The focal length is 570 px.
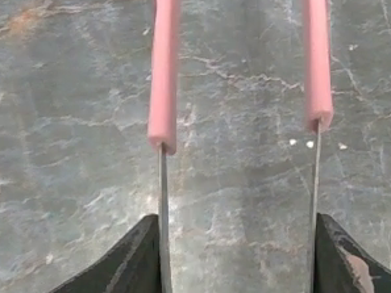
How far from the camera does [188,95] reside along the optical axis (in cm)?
24.5

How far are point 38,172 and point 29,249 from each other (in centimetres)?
3.3

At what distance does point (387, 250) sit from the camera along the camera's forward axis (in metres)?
0.231

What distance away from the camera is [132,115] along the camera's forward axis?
0.248m

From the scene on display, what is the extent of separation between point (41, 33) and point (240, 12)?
3.42 inches

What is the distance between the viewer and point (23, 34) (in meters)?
0.256

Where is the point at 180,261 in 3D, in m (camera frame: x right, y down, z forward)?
(-0.006, 0.049, 0.242)

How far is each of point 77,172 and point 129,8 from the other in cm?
7.4

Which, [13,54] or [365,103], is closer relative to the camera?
[365,103]

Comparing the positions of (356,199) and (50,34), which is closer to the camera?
(356,199)

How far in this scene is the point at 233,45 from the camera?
24.4 centimetres

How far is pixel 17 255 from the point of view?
0.251 metres

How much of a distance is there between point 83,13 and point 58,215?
0.289 ft

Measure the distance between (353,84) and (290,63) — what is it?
1.11 inches

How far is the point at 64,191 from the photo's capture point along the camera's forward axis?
25.0cm

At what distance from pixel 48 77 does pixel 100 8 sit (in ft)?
0.123

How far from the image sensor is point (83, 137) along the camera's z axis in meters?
0.250

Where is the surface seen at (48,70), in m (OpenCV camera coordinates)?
(-0.063, -0.033, 0.254)

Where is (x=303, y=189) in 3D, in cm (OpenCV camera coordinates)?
(4.6, 1.8, 23.7)

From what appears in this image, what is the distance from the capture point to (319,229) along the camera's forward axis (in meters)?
0.131

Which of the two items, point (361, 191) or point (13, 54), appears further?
point (13, 54)
